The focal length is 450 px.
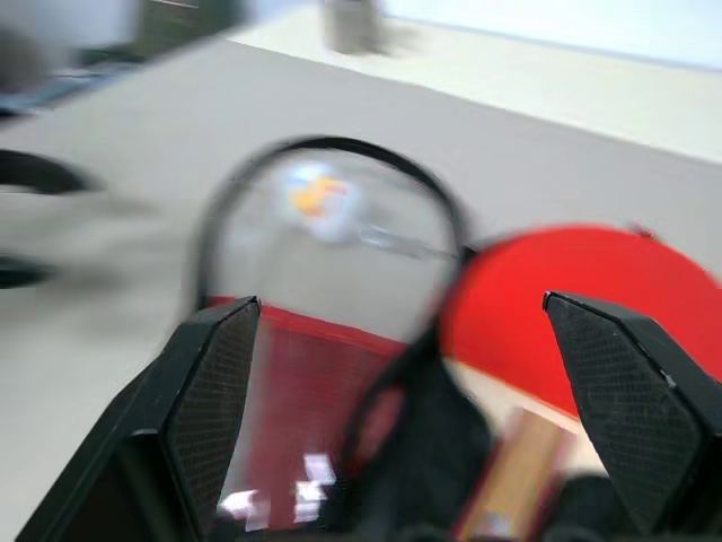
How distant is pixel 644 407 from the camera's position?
0.07m

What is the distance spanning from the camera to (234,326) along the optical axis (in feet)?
0.28

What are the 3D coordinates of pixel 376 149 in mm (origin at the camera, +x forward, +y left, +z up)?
(305, -14, 83)

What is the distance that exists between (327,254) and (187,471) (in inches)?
9.45

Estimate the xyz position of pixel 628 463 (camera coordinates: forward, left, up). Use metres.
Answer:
(0.073, -0.045, -0.032)

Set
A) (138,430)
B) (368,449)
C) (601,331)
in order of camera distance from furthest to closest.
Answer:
1. (368,449)
2. (601,331)
3. (138,430)

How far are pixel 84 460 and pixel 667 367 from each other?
8.4cm

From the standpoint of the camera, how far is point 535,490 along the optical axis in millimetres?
188

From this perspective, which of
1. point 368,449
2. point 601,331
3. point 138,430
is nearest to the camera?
point 138,430

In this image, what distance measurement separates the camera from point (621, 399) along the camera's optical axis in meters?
0.08

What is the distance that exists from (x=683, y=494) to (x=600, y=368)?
25 millimetres

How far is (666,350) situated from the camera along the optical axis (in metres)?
0.07

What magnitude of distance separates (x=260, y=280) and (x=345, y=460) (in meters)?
0.13

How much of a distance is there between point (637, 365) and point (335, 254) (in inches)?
9.38

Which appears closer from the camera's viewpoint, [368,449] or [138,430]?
[138,430]

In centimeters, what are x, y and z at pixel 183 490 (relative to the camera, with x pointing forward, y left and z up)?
(6.3, 2.5, -3.2)

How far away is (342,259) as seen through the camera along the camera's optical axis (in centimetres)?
29.7

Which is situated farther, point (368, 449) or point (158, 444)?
point (368, 449)

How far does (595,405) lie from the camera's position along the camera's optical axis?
0.08 m

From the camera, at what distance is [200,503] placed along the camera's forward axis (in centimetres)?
6.8

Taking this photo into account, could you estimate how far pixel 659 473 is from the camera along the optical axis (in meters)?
0.07

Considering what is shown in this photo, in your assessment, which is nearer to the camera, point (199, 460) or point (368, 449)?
point (199, 460)
